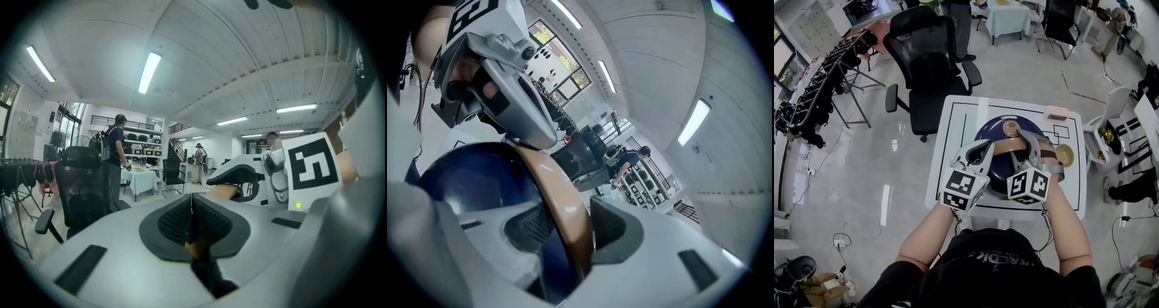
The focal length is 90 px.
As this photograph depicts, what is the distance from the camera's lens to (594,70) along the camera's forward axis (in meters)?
2.97

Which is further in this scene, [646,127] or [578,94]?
[578,94]

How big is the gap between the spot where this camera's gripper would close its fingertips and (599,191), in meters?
2.61

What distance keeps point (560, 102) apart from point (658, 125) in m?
4.15

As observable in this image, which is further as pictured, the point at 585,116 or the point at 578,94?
the point at 585,116

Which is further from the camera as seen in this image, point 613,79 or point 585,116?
point 585,116

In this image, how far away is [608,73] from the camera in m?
1.98

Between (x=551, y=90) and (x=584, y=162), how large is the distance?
3.94 metres

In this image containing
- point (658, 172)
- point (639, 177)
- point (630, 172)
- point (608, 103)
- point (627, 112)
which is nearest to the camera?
point (639, 177)

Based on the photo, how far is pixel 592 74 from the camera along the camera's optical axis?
123.13 inches

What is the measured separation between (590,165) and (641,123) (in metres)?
3.21

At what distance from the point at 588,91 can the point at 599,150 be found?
3.89m

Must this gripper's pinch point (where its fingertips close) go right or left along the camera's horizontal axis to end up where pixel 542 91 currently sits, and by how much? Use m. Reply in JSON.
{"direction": "left", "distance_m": 0.536}

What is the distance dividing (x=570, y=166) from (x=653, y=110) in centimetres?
265.0

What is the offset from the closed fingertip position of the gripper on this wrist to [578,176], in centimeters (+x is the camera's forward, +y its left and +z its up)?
(97.0, -5.3, -23.5)

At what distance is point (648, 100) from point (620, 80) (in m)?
0.98

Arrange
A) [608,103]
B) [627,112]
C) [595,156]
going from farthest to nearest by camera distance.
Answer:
1. [608,103]
2. [627,112]
3. [595,156]

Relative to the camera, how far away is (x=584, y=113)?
4.47 metres

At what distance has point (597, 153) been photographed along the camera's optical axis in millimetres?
1022

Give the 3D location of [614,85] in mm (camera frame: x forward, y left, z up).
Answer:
(2316, -1225, 2111)

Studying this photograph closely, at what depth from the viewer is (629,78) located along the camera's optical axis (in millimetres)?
1780

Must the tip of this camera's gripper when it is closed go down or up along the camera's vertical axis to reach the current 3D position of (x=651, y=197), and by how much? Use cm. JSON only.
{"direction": "down", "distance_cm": 116.4}

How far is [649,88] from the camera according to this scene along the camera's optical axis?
1.47 m

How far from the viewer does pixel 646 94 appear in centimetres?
170.3

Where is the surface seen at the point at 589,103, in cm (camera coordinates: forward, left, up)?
(411.1, -75.2, 247.8)

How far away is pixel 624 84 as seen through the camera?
2.12 meters

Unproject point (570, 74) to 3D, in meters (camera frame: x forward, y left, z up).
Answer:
(3.150, 0.168, 3.337)
